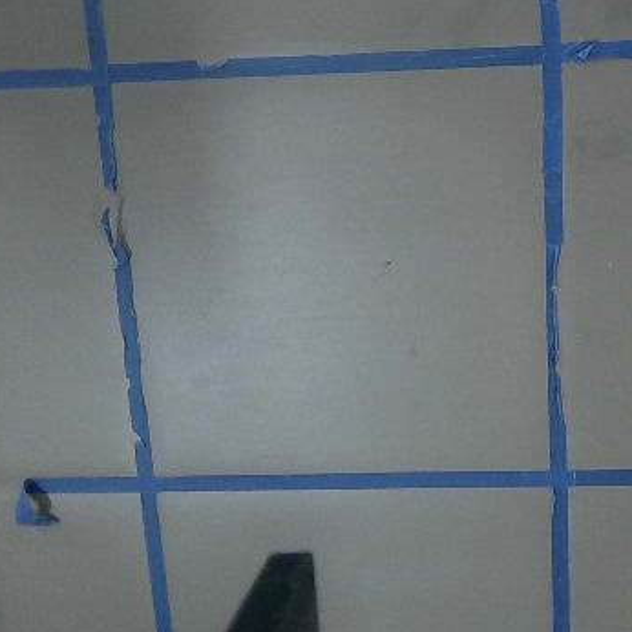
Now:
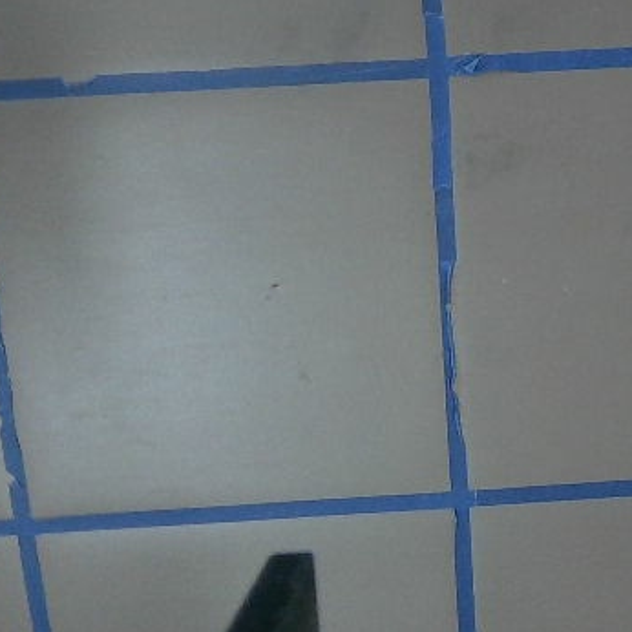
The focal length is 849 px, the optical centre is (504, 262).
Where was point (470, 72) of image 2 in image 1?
[583, 58]
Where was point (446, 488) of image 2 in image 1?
[546, 467]
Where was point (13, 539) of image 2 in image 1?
[136, 496]
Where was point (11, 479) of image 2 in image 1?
[137, 439]
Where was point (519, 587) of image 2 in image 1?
[614, 569]
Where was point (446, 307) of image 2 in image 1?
[552, 289]
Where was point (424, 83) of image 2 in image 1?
[538, 69]
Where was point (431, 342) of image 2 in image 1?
[536, 323]
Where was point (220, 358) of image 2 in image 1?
[333, 332]
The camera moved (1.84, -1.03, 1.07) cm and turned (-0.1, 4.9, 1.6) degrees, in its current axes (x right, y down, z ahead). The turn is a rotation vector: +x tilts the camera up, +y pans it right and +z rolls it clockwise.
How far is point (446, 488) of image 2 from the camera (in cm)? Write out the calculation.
Same point in image 1: (546, 467)
Lens distortion: small
Without the rotation = (546, 467) rotated by (0.1, -4.9, -1.6) degrees = (479, 465)
Shift in x = 479 - 446 = 33 px
Pixels from centre = 479 - 504 = -25 px
Depth = (focal length · move right - pixels from centre · move ahead) / shift = (849 · 1.84 - (-25) · 1.07) / 33 = (1562.16 - (-26.75)) / 33 = 1588.91 / 33 = 48.1 cm
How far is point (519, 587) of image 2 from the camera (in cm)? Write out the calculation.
Same point in image 1: (614, 569)
Lens distortion: small
Without the rotation = (614, 569) rotated by (0.1, -4.9, -1.6) degrees = (549, 563)
Shift in x = 549 - 519 = 30 px
Pixels from centre = 549 - 504 = 45 px
Depth = (focal length · move right - pixels from centre · move ahead) / shift = (849 · 1.84 - 45 · 1.07) / 30 = (1562.16 - 48.15) / 30 = 1514.01 / 30 = 50.5 cm
